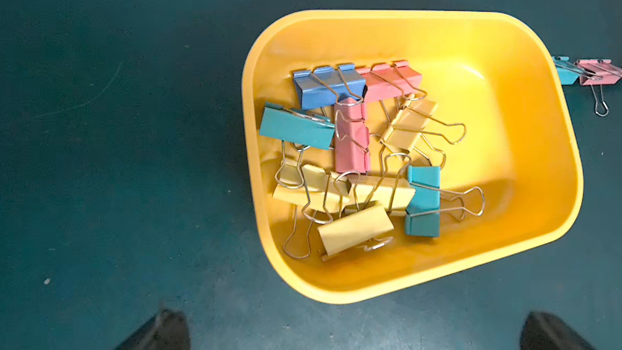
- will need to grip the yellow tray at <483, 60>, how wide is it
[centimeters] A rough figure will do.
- 16 cm.
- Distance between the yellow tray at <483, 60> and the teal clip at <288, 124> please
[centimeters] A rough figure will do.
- 18 cm.
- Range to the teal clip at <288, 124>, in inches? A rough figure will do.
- 9 in.
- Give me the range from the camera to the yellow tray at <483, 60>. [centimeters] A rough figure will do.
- 32 cm.
